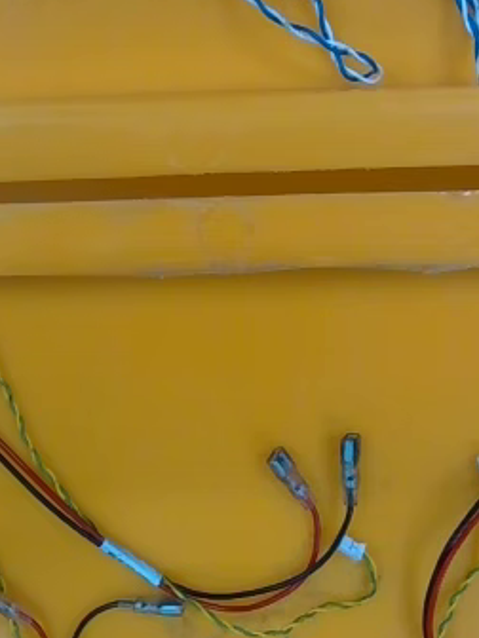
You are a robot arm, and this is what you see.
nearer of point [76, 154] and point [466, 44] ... point [76, 154]
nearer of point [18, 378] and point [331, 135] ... point [331, 135]
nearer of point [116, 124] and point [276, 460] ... point [116, 124]
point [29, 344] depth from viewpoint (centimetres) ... 22.7
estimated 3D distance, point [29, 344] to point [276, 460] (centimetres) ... 8.4
